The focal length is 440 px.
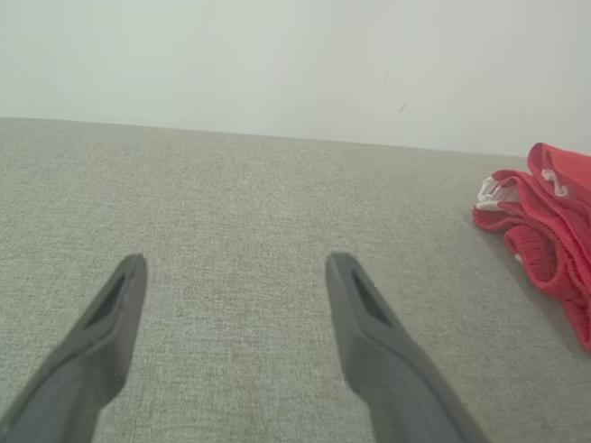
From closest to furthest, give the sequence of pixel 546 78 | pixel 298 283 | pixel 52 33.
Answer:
pixel 298 283 < pixel 52 33 < pixel 546 78

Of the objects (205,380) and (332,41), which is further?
(332,41)

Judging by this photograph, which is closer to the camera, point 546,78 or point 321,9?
point 321,9

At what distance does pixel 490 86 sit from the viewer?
660 millimetres

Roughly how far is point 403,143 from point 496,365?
49.3 centimetres

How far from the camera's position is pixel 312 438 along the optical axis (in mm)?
181

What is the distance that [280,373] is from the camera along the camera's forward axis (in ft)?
0.665

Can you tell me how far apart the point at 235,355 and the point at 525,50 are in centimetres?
62.3

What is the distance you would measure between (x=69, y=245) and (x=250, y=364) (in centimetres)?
13.5

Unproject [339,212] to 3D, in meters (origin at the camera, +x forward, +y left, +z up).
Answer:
(0.323, -0.031, 0.006)

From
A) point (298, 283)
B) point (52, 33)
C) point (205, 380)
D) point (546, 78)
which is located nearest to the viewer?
point (205, 380)

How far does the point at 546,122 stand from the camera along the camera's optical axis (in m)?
0.697

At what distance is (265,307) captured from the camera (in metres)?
0.232

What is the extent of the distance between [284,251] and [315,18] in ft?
1.366

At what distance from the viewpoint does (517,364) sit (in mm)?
233

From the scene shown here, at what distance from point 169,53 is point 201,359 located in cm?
48.7

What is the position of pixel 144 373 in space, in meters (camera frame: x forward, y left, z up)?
(0.189, 0.069, -0.070)

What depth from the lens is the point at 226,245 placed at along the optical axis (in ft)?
0.884

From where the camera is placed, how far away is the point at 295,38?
591 mm

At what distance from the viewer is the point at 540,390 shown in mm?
224

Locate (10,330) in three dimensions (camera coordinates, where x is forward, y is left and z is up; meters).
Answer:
(0.192, 0.140, -0.053)

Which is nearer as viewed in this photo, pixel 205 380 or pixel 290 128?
pixel 205 380

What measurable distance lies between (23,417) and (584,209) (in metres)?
0.287
